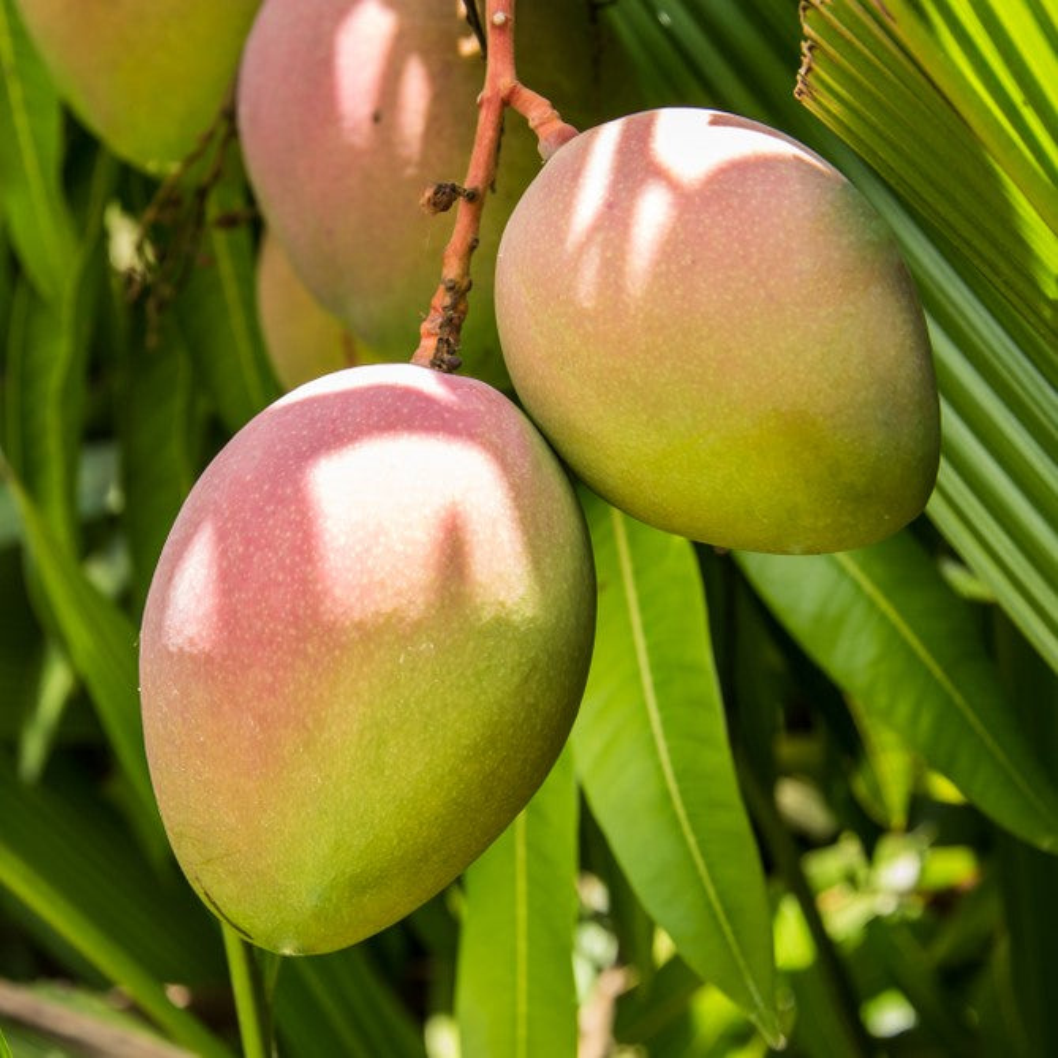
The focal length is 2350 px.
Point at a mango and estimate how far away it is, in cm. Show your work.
Pixel: (359, 649)
Edge pixels: (269, 948), (449, 378)
Span in pixels = √((449 - 269)² + (948 - 378)²) = 598 px
Physical span ≈ 10.5 cm
Distance = focal length · physical span / span in pixels = 2350 · 10.5 / 598 = 41.3 cm
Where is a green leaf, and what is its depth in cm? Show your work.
Pixel: (672, 759)
Edge pixels: (597, 498), (767, 1035)
Span in pixels = √((767 - 597)² + (1035 - 498)²) = 563 px
Physical span ≈ 13.6 cm
Distance = focal length · physical span / span in pixels = 2350 · 13.6 / 563 = 56.8 cm
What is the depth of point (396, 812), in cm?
40.8
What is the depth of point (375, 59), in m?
0.53
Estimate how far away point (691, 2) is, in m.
0.52
